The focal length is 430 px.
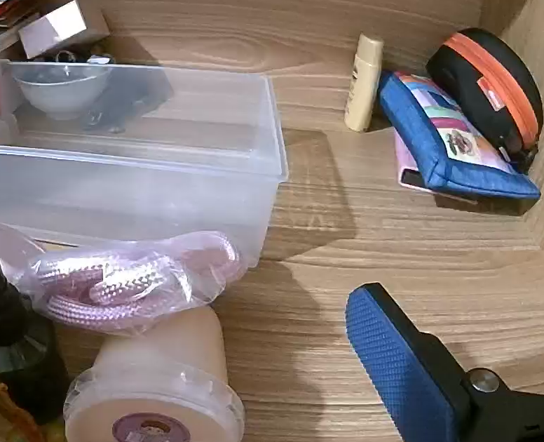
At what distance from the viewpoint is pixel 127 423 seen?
5.44 inches

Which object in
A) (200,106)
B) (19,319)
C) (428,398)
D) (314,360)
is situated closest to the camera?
(428,398)

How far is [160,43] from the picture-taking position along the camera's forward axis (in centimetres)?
43.3

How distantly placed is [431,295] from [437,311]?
14 mm

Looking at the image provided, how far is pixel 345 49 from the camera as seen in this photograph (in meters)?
0.451

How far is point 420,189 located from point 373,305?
305 mm

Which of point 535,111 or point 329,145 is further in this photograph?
point 329,145

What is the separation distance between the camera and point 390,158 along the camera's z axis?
0.422 metres

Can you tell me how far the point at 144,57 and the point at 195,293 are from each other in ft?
1.208

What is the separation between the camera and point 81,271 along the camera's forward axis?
0.151 m

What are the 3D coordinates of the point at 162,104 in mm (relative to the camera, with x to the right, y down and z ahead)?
(-95, -102, 364)

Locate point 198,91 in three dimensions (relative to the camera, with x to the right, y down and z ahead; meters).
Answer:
(-0.062, -0.111, 0.359)

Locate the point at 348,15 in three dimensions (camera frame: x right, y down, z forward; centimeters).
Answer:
(9.2, -21.4, 42.8)

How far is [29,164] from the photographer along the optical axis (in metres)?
0.221

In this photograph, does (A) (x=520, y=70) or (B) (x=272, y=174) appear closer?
(B) (x=272, y=174)

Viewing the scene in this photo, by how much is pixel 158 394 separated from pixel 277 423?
8.8 cm

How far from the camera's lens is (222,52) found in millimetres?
445

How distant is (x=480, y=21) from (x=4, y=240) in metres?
0.510

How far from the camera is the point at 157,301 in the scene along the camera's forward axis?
151mm

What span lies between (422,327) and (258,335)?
0.105 meters

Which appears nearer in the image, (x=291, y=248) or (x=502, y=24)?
(x=291, y=248)

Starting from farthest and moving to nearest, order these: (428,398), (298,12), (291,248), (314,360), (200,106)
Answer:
(298,12) > (200,106) > (291,248) > (314,360) > (428,398)

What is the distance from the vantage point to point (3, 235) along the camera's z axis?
17.8 centimetres
